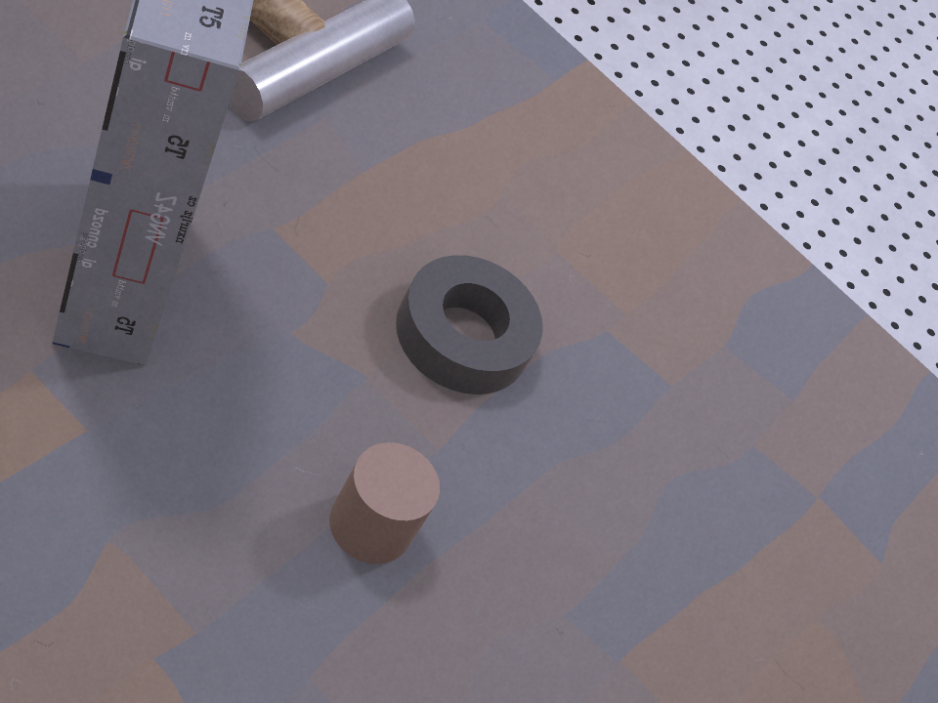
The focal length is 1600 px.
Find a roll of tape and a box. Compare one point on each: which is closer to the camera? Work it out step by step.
Roll of tape: pixel (460, 351), depth ≈ 70.4 cm
Box: pixel (149, 171), depth ≈ 57.4 cm
Compare the depths: 57.4 < 70.4
Closer to the camera: box
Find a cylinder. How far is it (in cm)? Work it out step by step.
Location: (384, 503)
Edge pixels: (354, 557), (414, 449)
Size in the image = √((414 − 354)² + (557 − 449)²) = 124 px
Real size ≈ 5.0 cm
Depth = focal length × real size ÷ size in the image = 1600 × 5.0 ÷ 124 = 64.5 cm
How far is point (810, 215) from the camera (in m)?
1.897
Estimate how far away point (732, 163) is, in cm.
190.3
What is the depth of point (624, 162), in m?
0.840
